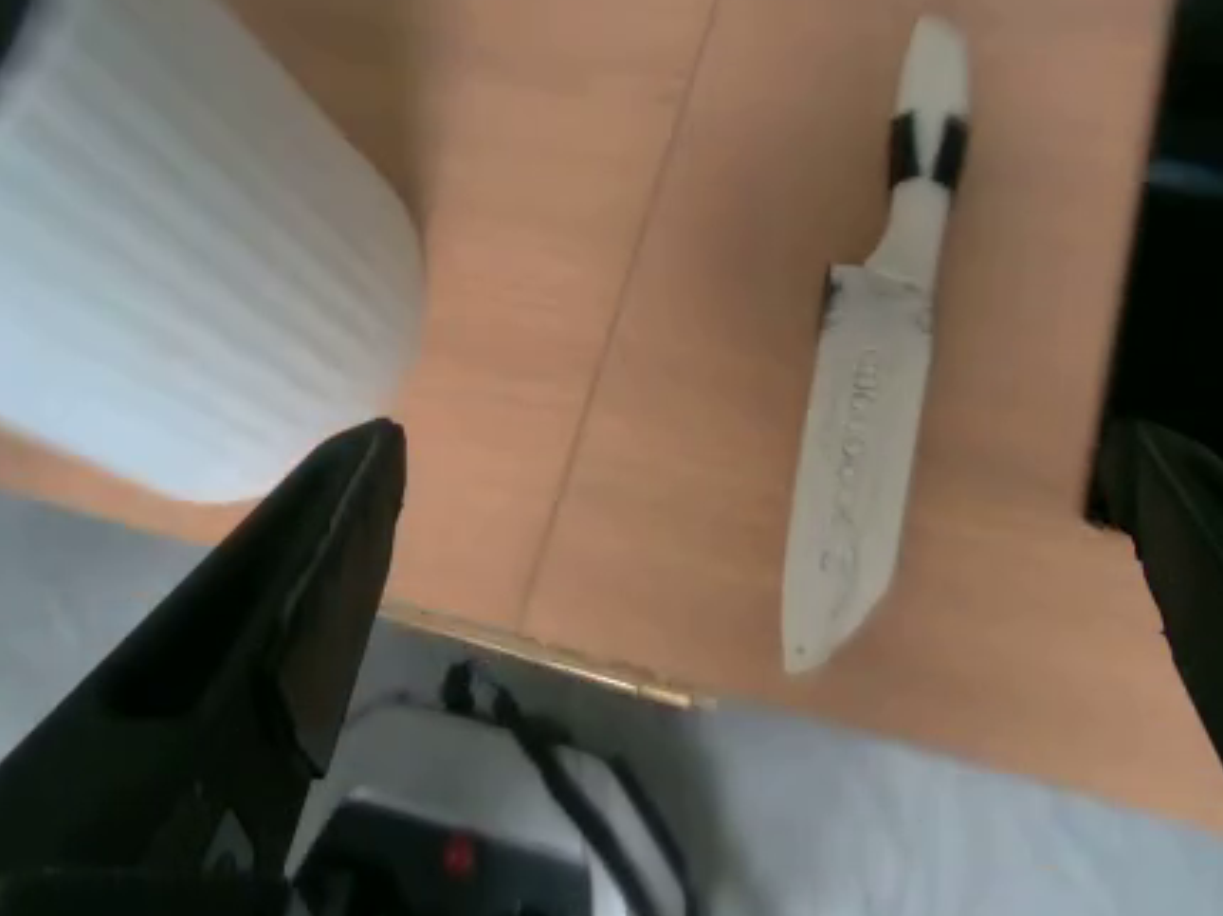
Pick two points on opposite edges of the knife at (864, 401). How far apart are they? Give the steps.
True size: about 28.1 cm
Edges: (822, 660), (928, 17)
Size in pixels = sqrt((928 - 822)^2 + (660 - 17)^2) = 652 px
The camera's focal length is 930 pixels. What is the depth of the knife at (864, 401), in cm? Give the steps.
Depth = focal length * true size / size in pixels = 930 * 28.1 / 652 = 40.1 cm
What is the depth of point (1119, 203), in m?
0.392
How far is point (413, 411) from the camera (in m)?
0.402
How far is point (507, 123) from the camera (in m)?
0.434
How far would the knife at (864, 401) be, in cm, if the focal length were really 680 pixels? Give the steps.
Depth = focal length * true size / size in pixels = 680 * 28.1 / 652 = 29.3 cm
